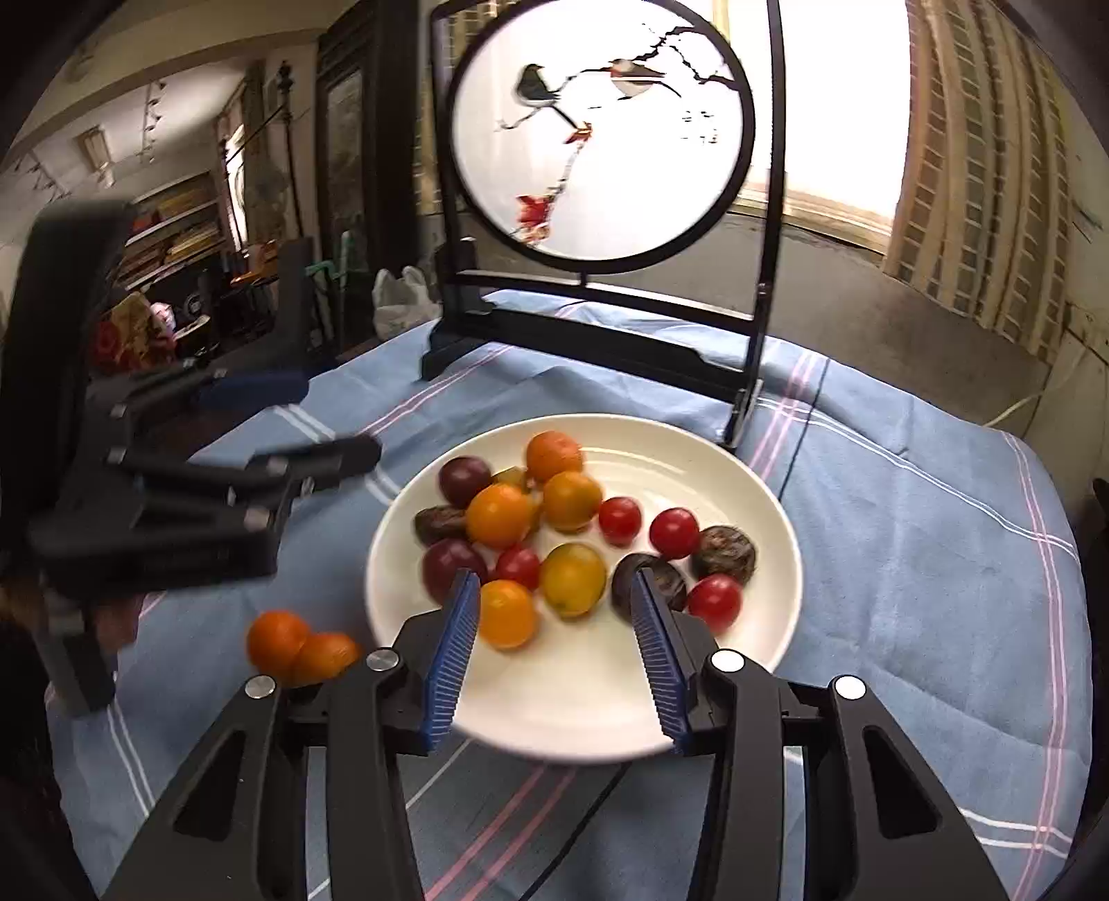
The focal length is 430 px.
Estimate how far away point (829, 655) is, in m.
0.199
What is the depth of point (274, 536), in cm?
9.7
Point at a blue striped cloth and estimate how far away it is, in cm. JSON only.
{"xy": [895, 599], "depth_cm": 21.8}
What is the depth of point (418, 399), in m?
0.424
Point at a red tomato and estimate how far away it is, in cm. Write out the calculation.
Location: (676, 533)
Edges: (663, 511), (685, 556)
Size in pixels = sqrt((685 - 663)^2 + (556 - 511)^2) = 50 px
Actual size: about 3.0 cm
Distance = focal length * actual size / size in pixels = 430 * 3.0 / 50 = 25.8 cm
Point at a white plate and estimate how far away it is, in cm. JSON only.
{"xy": [572, 696], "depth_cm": 19.4}
